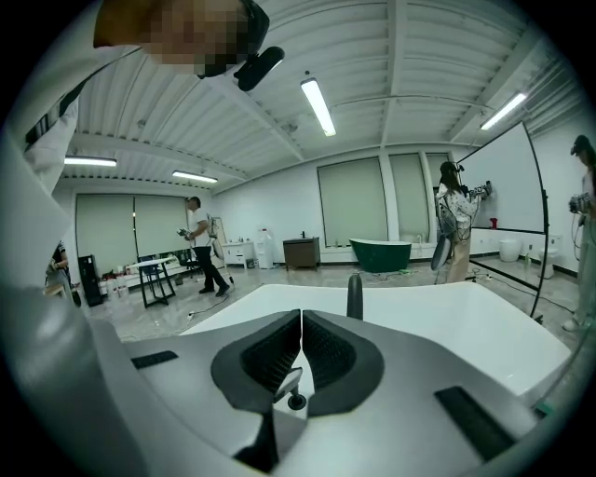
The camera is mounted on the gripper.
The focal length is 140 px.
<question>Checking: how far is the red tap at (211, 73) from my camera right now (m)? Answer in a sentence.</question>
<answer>I don't see the red tap anywhere in the frame.</answer>
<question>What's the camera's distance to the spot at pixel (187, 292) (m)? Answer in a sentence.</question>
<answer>It's about 3.22 m away.</answer>
